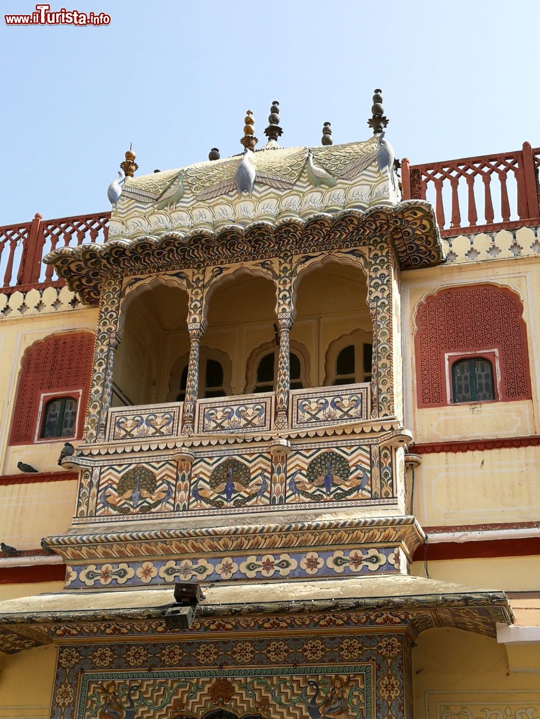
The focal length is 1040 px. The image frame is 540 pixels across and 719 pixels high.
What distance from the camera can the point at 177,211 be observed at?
963 cm

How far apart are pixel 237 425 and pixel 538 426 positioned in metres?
2.51

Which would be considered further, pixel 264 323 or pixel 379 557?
pixel 264 323

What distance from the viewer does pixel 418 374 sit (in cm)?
922

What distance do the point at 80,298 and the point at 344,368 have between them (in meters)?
2.74

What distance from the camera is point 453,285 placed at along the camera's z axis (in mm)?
9500

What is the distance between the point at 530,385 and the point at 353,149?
8.94ft

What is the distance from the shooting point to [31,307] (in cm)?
1070

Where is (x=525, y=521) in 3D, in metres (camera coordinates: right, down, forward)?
(2.02, 1.29, 8.27)

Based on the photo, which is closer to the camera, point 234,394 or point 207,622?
point 207,622

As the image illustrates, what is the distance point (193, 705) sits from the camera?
25.1 feet

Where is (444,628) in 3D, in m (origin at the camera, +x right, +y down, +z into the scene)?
(1.31, 2.03, 7.85)

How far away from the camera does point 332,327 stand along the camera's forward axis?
10180mm

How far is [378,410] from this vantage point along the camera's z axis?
838cm

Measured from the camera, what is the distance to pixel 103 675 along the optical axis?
793 centimetres

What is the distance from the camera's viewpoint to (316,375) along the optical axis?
32.6 ft

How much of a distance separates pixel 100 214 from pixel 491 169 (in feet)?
13.0

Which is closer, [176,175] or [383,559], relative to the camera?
[383,559]

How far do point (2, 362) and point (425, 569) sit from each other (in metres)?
4.83

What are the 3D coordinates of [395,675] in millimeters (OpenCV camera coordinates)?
(879, 2222, 7336)

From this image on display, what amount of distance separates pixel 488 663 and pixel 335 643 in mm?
1153
